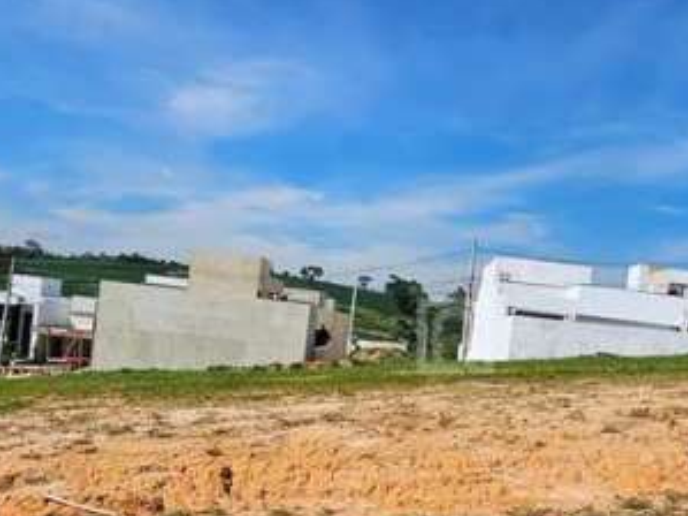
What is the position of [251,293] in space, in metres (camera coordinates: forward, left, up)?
(55.26, 5.37, -2.25)

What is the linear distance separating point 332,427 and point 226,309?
3536 centimetres

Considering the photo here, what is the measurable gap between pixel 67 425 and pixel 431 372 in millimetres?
10988

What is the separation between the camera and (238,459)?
982 centimetres

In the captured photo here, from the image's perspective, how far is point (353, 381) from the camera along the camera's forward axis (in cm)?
2074

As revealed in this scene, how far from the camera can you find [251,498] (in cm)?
836

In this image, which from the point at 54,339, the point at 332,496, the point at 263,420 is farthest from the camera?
the point at 54,339

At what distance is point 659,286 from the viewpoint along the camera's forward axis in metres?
59.5

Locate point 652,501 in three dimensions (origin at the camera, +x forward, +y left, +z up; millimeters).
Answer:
(7355, -2631, -2071)

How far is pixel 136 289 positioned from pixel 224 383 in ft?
87.8

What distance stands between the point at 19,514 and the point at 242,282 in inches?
1876

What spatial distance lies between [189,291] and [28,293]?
31383mm

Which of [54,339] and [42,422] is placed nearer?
[42,422]

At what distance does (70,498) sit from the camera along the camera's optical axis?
27.4 feet

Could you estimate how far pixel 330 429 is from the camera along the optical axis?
12.1m

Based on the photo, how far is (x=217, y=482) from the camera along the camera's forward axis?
8.75 metres

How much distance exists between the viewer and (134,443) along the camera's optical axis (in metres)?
11.6

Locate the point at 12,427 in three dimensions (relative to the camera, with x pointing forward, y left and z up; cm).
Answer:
(1375, 480, -251)

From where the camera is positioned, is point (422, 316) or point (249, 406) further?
point (422, 316)

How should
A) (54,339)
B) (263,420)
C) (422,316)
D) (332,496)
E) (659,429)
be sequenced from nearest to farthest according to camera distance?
1. (332,496)
2. (659,429)
3. (263,420)
4. (422,316)
5. (54,339)

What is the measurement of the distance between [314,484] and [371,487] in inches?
25.2

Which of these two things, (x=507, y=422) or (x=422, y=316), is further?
(x=422, y=316)

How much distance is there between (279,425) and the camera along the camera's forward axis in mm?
12958
